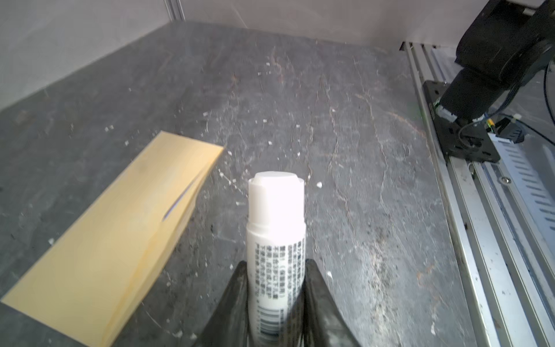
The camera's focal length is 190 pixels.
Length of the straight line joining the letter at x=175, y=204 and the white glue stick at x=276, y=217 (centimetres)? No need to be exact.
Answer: 20 centimeters
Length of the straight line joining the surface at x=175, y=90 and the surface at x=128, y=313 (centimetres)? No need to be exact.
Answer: 34 centimeters
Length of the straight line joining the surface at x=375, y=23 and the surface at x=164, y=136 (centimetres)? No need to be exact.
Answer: 60 centimeters
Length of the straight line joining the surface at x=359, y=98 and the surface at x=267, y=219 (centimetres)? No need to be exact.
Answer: 37 centimeters
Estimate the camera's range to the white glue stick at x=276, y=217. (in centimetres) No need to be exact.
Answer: 7 centimeters
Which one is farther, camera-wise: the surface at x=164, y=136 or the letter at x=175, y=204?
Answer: The surface at x=164, y=136
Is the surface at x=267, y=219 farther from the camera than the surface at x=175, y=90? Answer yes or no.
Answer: No
